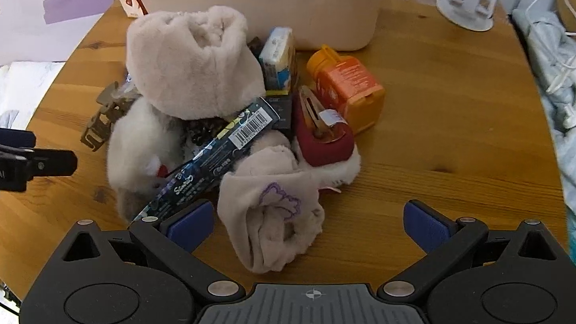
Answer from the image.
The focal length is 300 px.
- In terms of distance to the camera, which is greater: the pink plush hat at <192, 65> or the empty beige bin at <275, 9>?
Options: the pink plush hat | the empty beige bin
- the empty beige bin
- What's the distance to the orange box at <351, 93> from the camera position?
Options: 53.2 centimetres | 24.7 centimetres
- 24.7 centimetres
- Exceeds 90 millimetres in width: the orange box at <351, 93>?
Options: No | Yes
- No
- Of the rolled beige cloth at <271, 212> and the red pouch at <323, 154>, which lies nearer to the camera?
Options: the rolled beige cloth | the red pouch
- the rolled beige cloth
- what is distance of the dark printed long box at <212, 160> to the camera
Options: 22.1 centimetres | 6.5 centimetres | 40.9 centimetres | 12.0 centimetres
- 22.1 centimetres
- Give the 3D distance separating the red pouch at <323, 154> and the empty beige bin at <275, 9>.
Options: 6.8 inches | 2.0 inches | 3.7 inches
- 6.8 inches
